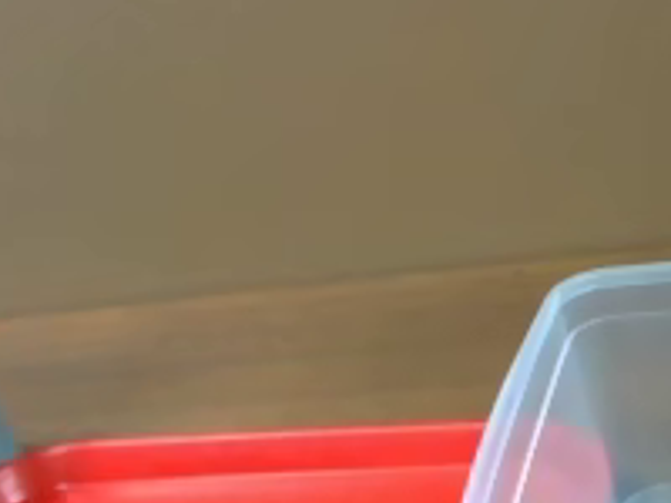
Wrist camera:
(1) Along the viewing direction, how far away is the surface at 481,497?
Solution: Around 26.3 centimetres
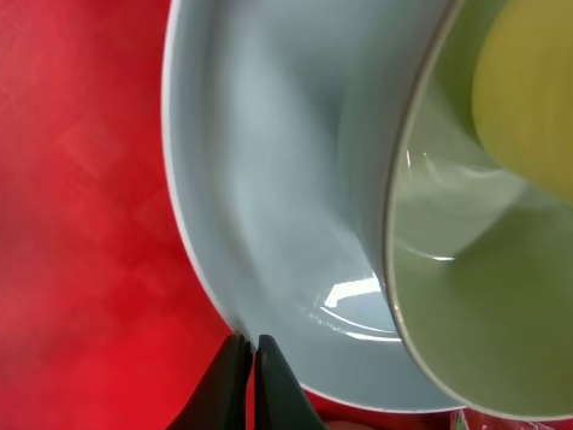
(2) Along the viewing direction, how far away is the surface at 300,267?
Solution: Around 12.3 centimetres
